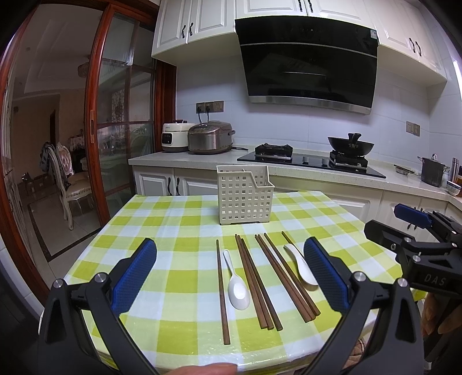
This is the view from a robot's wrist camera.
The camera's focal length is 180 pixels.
Would the lens need a longer focus distance for the wok than for the caddy?

yes

For the wok to come early in a sideways sweep across the picture, which side should the sweep start on, left or right?

right

Is the wok's pixel column index in the image higher than the caddy's?

yes

Would the black range hood need a longer hook than the caddy to pull it in to the camera?

yes

